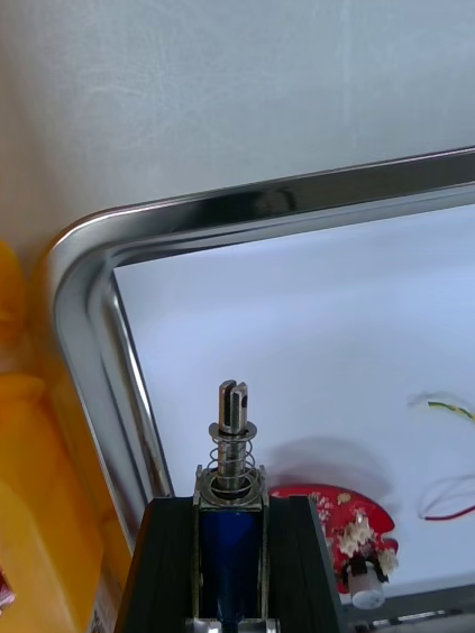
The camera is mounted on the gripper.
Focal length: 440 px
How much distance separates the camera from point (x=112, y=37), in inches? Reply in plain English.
I'd say 5.8 inches.
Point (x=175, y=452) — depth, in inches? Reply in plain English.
8.0 inches, roughly.
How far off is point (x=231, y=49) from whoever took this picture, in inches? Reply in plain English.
Somewhere near 5.9 inches.
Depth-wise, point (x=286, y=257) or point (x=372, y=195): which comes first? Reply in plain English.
That's point (x=372, y=195).
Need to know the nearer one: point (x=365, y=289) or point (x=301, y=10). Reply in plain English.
The closer one is point (x=301, y=10).
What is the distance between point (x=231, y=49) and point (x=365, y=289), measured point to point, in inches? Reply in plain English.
Around 4.1 inches.
